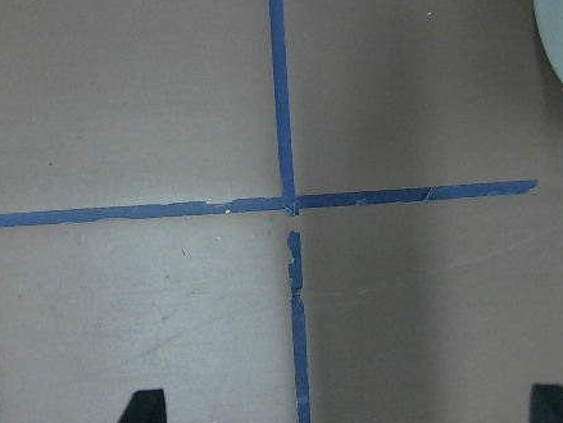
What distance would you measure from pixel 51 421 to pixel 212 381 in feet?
0.426

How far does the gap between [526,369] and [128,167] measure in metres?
0.343

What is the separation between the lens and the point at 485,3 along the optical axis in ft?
1.373

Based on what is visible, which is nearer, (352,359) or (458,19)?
(458,19)

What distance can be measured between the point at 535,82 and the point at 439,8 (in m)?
0.090

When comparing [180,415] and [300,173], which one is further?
[180,415]

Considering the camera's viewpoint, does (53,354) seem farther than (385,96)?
Yes

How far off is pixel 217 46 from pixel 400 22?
13.4cm

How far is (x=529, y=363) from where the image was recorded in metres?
0.463

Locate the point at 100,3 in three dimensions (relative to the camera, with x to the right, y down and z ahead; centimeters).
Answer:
(-12.9, -14.9, 42.2)

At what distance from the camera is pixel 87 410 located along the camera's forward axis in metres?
0.475

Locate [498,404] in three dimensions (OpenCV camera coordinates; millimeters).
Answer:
(171, 152, 469)

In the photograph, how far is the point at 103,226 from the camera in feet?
1.475

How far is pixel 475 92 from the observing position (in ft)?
1.408

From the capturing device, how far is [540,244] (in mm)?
447

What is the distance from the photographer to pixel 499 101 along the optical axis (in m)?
0.430

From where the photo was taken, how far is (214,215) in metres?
0.447

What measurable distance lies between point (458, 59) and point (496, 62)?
0.028 m

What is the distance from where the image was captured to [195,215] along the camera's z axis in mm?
447

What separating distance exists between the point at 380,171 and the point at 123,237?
0.199 m

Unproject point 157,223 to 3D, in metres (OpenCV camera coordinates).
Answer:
(-0.093, 0.009, 0.449)
